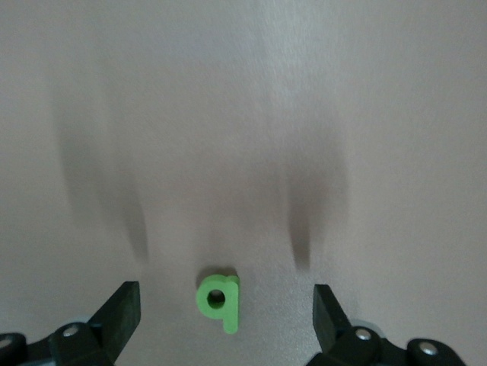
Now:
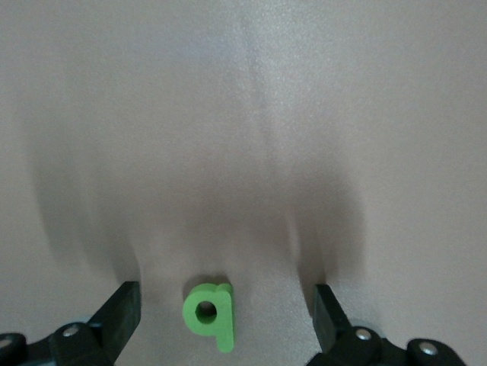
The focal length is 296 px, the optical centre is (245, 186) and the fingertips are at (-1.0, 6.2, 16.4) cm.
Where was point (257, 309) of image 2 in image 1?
[259, 299]
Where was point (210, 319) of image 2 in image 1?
[219, 305]
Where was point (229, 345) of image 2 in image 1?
[233, 328]
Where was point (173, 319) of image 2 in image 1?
[187, 303]
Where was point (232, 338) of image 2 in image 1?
[236, 322]
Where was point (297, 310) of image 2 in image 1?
[293, 302]
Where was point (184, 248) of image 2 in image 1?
[197, 240]
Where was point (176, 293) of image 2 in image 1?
[191, 281]
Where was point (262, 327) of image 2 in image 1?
[262, 314]
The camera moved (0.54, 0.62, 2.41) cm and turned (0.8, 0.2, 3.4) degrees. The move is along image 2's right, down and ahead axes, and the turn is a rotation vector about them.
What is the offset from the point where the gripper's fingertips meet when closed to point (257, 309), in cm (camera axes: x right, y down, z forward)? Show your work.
In image 1: (259, 299)
Lens distortion: small
Without the rotation = (259, 299) rotated by (-0.8, -0.2, -3.4) degrees = (265, 303)
Shift in x = 265 - 257 = 8 px, too small to triangulate
Depth ≈ 14.9 cm
Right of the camera = (x - centre x) · depth / focal length = (257 - 245) · 14.9 / 296 = 0.6 cm
Down from the camera = (y - centre y) · depth / focal length = (309 - 186) · 14.9 / 296 = 6.2 cm
Offset = (right, down, depth) - fingertips = (0.6, 6.2, 14.9) - (-1.0, 6.2, 16.4) = (1.6, 0.0, -1.5) cm
Between the fingers? yes
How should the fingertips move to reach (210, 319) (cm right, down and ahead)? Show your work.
In image 1: (219, 305)
Lens distortion: small
Without the rotation = (219, 305) rotated by (-0.8, -0.2, -3.4) degrees = (225, 311)
Shift in x = 225 - 210 = 15 px
Pixels from centre = 225 - 245 = -20 px
Depth = (focal length · move right - pixels from centre · move ahead) / shift = (296 · 0.54 - (-20) · 2.41) / 15 = (159.84 - (-48.2)) / 15 = 208.04 / 15 = 13.9 cm
Right of the camera = (x - centre x) · depth / focal length = (210 - 245) · 13.9 / 296 = -1.6 cm
Down from the camera = (y - centre y) · depth / focal length = (319 - 186) · 13.9 / 296 = 6.2 cm
Offset = (right, down, depth) - fingertips = (-1.6, 6.2, 13.9) - (-1.0, 6.2, 16.4) = (-0.6, 0.0, -2.5) cm
Between the fingers? maybe
